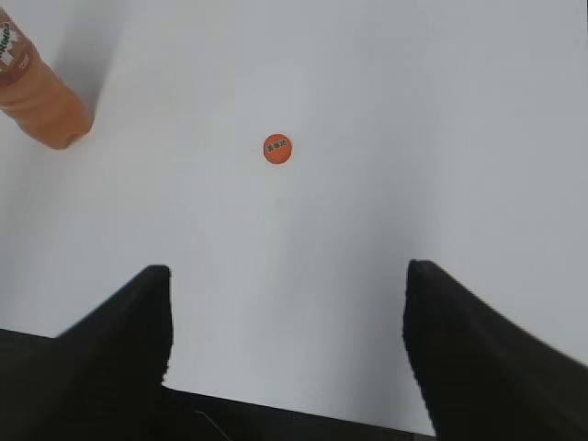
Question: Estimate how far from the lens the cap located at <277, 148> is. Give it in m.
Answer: 0.458 metres

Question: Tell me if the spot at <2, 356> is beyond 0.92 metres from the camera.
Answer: No

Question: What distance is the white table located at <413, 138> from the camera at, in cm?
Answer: 47.6 centimetres

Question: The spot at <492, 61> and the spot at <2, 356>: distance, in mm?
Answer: 570 millimetres

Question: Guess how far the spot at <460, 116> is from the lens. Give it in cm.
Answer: 48.3 centimetres

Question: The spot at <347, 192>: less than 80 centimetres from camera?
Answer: Yes

